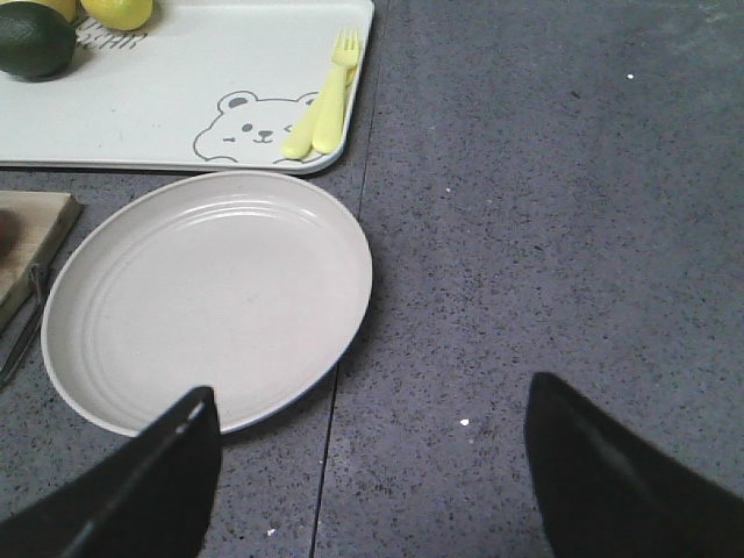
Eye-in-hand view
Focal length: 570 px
the cutting board at 37,220 distance along gripper axis: 0.296 m.
end effector tip to the plate at 228,281 distance: 0.281 m.
the cutting board at 37,220 lateral displacement: Left: 0.240 m.
